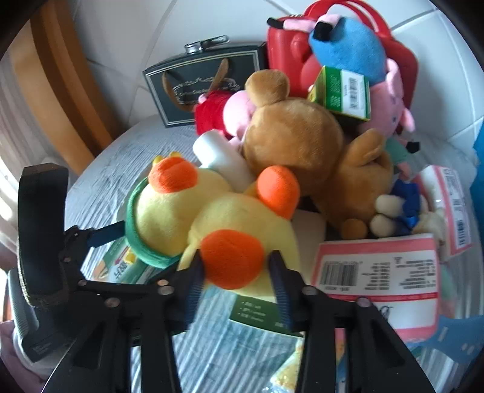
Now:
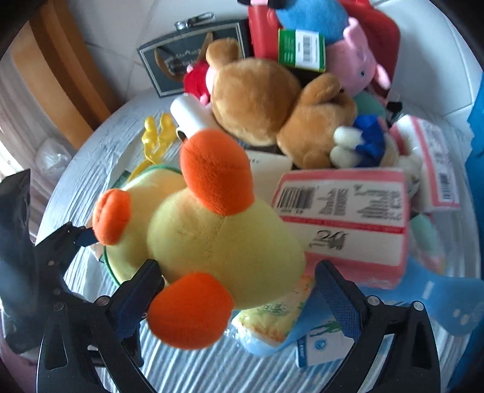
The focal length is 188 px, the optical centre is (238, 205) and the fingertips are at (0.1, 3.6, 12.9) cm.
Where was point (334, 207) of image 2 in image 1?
[378, 282]
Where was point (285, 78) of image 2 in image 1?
[335, 130]
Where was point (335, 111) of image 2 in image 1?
[378, 174]
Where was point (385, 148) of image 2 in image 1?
[419, 213]
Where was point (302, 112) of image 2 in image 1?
[347, 173]
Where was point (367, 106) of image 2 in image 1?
[396, 153]
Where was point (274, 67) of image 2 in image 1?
[325, 115]
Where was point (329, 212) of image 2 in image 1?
[374, 287]
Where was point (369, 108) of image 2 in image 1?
[397, 155]
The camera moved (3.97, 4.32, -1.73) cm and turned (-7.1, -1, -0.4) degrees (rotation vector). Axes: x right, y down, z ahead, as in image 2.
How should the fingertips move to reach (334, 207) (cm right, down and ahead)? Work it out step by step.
In image 1: (378, 282)
Lens distortion: too large to triangulate
Estimated depth ≈ 10.9 cm
Right of the camera ≈ 6.2 cm
Down from the camera ≈ 0.1 cm
Offset = (right, down, depth) − fingertips = (6.2, 0.1, 10.9) − (0.1, 3.6, 12.9) = (6.1, -3.5, -2.0) cm
Between the fingers? no
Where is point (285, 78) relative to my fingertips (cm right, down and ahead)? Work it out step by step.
In image 1: (335, 130)
Lens distortion: too large to triangulate
Estimated depth ≈ 14.4 cm
Right of the camera ≈ 4.5 cm
Down from the camera ≈ -12.1 cm
Offset = (right, down, depth) − fingertips = (4.5, -12.1, 14.4) − (0.1, 3.6, 12.9) = (4.4, -15.7, 1.5) cm
Between the fingers? no
